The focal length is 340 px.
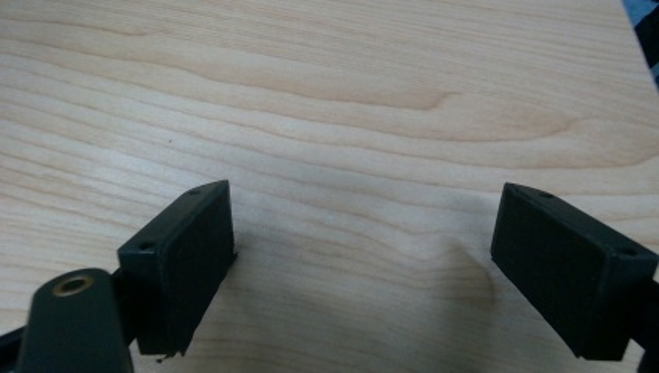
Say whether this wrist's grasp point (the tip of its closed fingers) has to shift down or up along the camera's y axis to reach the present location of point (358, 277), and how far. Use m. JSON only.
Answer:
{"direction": "down", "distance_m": 0.021}

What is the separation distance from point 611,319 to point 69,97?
0.173 meters

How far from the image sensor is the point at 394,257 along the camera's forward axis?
10.4 centimetres

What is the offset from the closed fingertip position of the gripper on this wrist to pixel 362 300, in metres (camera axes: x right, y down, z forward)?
(0.001, 0.026, -0.015)

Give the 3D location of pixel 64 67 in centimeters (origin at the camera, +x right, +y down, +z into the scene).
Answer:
(-10.6, -4.7, 13.4)

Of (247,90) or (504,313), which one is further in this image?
(247,90)

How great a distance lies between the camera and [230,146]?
0.120 metres

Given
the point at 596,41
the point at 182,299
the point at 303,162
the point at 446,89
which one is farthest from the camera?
the point at 596,41

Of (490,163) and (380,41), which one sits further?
(380,41)

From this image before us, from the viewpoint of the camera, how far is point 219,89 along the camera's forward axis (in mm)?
133

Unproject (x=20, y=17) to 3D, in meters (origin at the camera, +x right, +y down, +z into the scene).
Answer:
(-0.134, -0.073, 0.146)

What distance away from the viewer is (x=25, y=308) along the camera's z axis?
0.090 m

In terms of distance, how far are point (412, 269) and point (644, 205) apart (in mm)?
90

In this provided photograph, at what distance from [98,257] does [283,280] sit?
5.5cm

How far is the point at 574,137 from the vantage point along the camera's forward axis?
13.2cm

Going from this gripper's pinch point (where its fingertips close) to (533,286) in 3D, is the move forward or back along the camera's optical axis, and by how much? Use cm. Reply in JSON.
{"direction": "back", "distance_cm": 3.6}

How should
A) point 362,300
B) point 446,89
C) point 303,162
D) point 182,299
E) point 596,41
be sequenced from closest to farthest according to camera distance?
point 182,299
point 362,300
point 303,162
point 446,89
point 596,41

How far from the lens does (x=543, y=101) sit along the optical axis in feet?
0.461

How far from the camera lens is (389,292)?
0.099 m

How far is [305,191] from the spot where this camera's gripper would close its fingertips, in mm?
17

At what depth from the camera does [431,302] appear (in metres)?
0.098

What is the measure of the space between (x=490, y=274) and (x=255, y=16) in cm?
14.5

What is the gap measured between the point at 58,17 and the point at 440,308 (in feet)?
0.636

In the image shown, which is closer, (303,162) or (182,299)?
(182,299)

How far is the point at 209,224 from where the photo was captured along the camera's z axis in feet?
0.249

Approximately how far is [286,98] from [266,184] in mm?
39

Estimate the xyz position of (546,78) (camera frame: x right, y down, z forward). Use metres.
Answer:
(0.096, -0.047, 0.148)
